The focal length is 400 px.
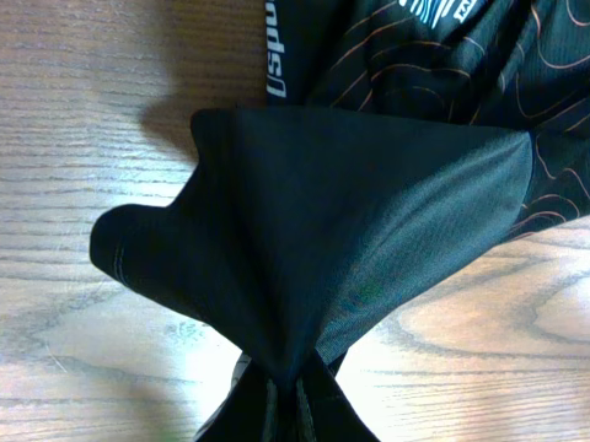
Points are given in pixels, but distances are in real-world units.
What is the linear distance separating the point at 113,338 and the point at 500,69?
237mm

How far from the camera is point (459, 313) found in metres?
0.25

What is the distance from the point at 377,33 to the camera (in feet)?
0.56

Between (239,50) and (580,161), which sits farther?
(580,161)

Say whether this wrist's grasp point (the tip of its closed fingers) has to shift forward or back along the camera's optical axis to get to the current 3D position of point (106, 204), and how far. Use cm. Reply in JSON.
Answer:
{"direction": "forward", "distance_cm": 8.6}

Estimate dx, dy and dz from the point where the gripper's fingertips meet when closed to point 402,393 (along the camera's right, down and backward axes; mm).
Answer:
(75, 83, -175)

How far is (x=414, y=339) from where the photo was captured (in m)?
0.25

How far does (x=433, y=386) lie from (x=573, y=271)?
0.12 meters

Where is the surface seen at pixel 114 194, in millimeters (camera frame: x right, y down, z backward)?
(-82, -12, -179)

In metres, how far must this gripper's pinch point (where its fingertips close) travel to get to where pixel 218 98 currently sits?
0.12

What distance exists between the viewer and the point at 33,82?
15.5 centimetres

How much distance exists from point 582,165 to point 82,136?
25.0 centimetres

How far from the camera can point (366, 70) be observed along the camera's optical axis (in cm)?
17.6

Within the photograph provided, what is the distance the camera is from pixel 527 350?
0.28 metres

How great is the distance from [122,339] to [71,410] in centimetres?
5.9

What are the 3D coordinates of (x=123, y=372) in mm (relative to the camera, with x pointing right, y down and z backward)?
(-96, 85, -221)

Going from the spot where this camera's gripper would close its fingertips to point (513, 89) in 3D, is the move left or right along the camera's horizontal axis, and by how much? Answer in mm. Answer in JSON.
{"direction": "right", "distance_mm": 108}

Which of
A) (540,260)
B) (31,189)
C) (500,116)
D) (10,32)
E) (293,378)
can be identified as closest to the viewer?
(293,378)

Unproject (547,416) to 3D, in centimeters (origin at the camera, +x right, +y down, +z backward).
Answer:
(19.7, 15.3, -31.1)

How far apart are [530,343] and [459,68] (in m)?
0.20

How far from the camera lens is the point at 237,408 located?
63mm

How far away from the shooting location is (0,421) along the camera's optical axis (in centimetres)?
21.9

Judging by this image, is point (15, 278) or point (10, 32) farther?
point (15, 278)

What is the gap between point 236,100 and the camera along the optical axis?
173 millimetres

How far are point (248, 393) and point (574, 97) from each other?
0.730 ft

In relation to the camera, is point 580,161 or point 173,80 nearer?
point 173,80

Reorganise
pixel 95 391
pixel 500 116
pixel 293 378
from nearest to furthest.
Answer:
1. pixel 293 378
2. pixel 500 116
3. pixel 95 391
